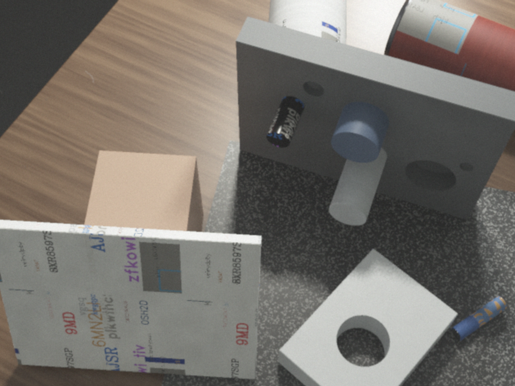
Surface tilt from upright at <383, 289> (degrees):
90
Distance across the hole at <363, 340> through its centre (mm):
37
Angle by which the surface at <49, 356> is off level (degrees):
67
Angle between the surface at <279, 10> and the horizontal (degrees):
48
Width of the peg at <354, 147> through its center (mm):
34
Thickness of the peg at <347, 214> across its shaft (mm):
27
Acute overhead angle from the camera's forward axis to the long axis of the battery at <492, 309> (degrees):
57
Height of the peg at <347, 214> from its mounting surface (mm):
55
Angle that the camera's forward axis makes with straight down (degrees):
30
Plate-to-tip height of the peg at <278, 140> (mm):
33
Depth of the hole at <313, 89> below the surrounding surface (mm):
7
